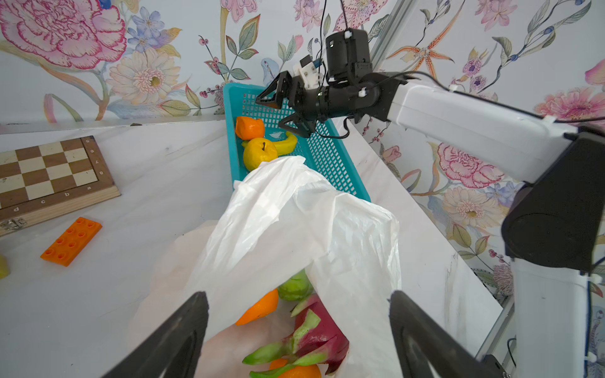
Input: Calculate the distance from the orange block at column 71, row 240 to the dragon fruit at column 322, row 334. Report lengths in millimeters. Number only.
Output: 379
